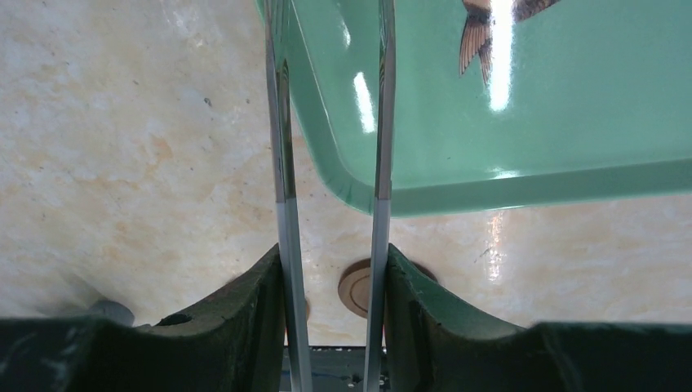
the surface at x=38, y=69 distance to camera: 21 cm
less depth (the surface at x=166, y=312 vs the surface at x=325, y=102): the surface at x=325, y=102
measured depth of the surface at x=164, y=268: 34 cm
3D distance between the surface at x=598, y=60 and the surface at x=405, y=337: 17 cm
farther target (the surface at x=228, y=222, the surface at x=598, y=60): the surface at x=228, y=222
